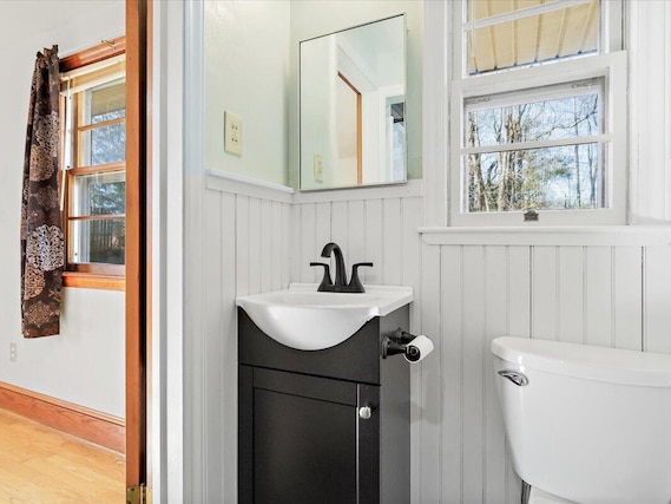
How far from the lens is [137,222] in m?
1.14

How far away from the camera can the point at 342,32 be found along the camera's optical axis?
1445 mm

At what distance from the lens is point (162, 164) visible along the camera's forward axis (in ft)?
3.56

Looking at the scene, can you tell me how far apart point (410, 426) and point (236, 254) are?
0.81 meters

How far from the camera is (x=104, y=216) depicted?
206 cm

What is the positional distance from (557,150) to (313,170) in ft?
2.68

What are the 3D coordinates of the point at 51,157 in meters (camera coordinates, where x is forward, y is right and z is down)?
(2.05, -1.49, -0.49)

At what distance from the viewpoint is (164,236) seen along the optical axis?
1.09 m

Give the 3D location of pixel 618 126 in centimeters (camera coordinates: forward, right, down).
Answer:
(115, 82, -36)

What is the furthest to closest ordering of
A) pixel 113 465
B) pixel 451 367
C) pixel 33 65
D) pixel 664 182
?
pixel 33 65 → pixel 113 465 → pixel 451 367 → pixel 664 182

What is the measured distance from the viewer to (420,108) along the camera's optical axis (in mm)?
1344

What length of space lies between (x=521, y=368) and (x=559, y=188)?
1.94 feet

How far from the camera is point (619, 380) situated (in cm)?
89

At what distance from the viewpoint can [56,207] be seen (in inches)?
81.6

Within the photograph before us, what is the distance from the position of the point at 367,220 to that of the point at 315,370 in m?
0.56

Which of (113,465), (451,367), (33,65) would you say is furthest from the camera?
(33,65)

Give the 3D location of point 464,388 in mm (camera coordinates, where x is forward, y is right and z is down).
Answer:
(1255, 407, 433)

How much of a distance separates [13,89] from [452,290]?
106 inches

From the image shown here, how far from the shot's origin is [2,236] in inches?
92.1

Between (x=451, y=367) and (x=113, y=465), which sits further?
(x=113, y=465)

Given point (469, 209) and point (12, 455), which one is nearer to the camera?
point (469, 209)

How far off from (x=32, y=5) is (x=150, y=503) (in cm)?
233

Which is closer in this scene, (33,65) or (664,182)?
(664,182)
